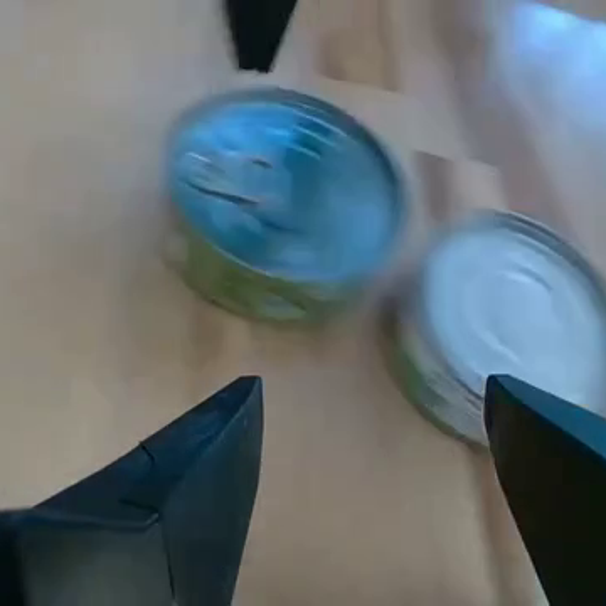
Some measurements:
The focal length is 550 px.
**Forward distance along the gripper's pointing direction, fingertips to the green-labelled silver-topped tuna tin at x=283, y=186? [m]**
about 0.102 metres

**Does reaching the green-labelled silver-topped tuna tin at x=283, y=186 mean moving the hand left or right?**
left

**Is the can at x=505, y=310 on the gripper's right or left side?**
right

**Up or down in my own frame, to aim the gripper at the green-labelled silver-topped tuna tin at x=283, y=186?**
up

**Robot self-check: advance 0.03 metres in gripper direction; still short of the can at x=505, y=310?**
yes

